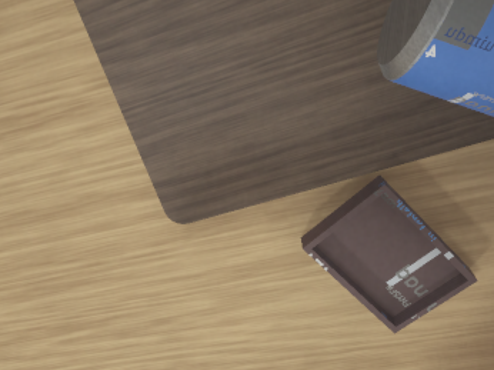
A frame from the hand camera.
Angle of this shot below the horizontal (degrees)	66°
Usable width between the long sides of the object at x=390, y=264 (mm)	42 millimetres
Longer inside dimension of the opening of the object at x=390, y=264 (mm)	65 millimetres
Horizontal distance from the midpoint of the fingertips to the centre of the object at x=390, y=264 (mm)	80 millimetres
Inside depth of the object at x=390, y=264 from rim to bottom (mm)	8 millimetres
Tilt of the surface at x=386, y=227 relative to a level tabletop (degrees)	0°
